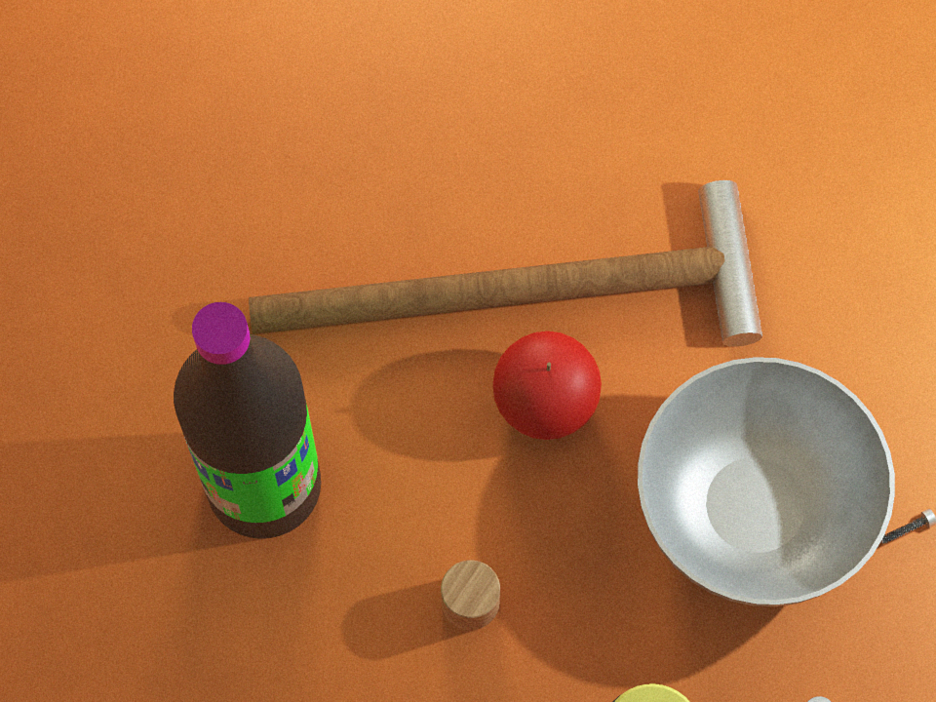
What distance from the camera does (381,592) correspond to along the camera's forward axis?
1.575 metres

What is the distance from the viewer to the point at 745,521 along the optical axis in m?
1.587

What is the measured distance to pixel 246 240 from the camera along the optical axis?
165.6 cm

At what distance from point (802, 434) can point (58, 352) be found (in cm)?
49.8

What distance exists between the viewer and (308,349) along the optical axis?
5.347ft

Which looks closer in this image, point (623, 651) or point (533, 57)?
point (623, 651)

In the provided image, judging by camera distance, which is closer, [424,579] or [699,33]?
[424,579]

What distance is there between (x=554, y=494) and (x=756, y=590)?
147mm

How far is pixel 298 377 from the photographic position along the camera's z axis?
1424 millimetres

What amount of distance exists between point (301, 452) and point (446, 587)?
0.140m

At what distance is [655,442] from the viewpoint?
5.123ft

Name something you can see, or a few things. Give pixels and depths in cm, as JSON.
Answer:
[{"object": "bowl", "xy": [765, 482], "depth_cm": 159.5}, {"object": "bolt", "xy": [912, 526], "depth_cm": 158.1}]

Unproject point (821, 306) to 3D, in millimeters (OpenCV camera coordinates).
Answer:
(238, -30, 1640)

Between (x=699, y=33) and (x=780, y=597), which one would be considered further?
(x=699, y=33)

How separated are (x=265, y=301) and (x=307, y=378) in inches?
2.31

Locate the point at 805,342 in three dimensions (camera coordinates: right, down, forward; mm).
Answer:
(227, -6, 1632)

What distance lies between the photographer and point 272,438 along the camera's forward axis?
1.409 meters

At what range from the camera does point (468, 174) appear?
167.2cm
